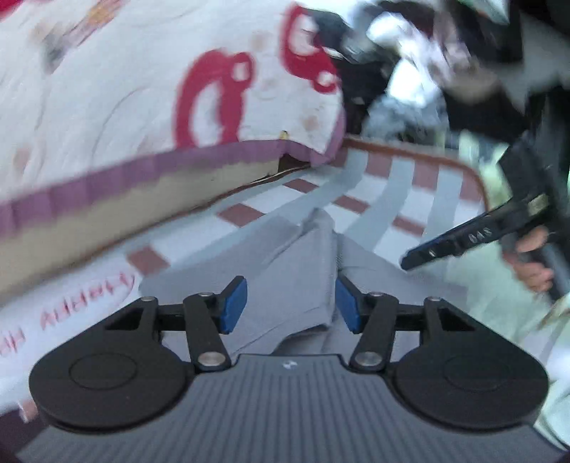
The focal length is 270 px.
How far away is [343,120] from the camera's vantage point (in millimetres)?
596

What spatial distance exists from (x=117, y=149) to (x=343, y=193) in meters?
0.471

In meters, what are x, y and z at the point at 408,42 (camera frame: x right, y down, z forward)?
(0.319, -0.477, 0.529)

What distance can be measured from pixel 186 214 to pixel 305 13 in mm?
512

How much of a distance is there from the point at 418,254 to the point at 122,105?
1.322 ft

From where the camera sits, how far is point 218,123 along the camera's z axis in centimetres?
39.1

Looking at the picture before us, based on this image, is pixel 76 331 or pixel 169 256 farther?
pixel 169 256

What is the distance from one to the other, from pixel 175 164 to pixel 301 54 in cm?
37.5

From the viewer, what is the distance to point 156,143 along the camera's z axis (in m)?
0.352

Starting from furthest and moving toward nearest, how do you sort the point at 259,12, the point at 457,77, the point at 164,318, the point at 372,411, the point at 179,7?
the point at 457,77, the point at 259,12, the point at 179,7, the point at 164,318, the point at 372,411

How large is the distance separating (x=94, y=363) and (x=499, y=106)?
80.1cm

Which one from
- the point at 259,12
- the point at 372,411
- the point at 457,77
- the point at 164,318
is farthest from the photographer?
the point at 457,77

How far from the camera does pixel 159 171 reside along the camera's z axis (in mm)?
374

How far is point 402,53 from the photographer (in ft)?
1.816

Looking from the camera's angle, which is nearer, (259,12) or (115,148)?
(115,148)

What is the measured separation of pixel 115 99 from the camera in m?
0.271

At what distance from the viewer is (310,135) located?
62.1 centimetres

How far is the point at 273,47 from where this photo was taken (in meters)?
0.459

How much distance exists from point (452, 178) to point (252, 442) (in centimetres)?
65.0

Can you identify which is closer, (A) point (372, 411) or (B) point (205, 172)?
(A) point (372, 411)

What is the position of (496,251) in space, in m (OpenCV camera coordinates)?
(0.378, 0.052, 0.371)

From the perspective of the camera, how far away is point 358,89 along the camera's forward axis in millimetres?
624

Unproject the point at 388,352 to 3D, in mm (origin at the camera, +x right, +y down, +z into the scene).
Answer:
(28, 35, 64)
